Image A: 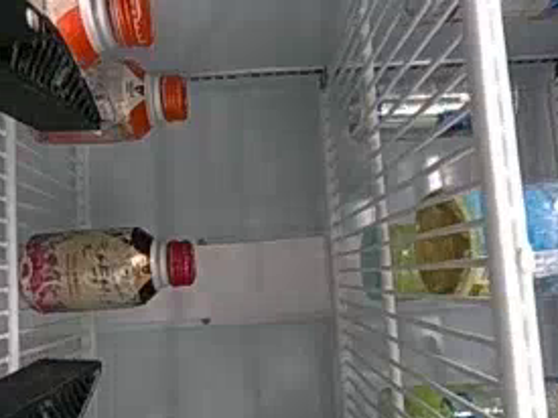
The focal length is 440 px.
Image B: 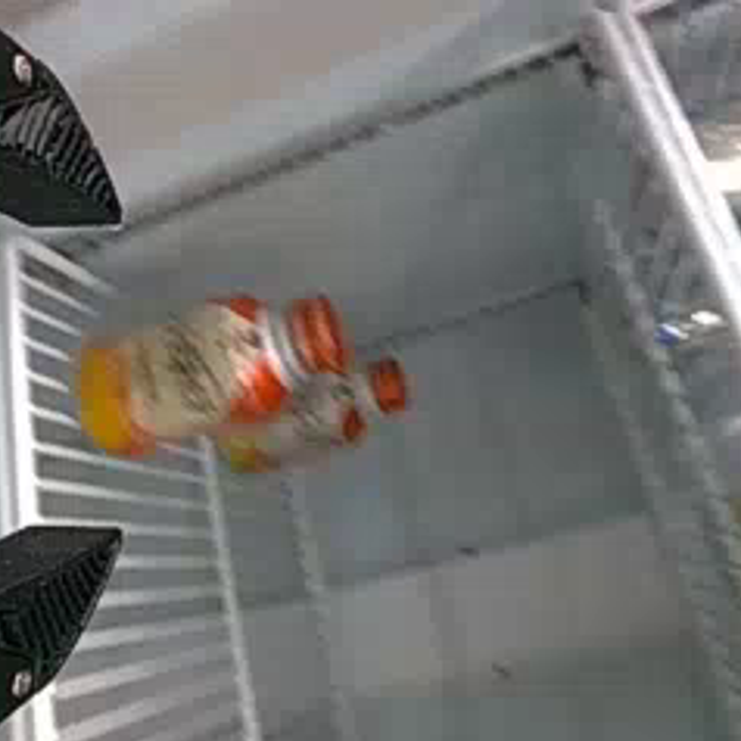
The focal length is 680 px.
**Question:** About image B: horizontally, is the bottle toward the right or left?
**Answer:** left

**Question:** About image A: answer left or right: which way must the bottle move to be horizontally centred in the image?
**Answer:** right

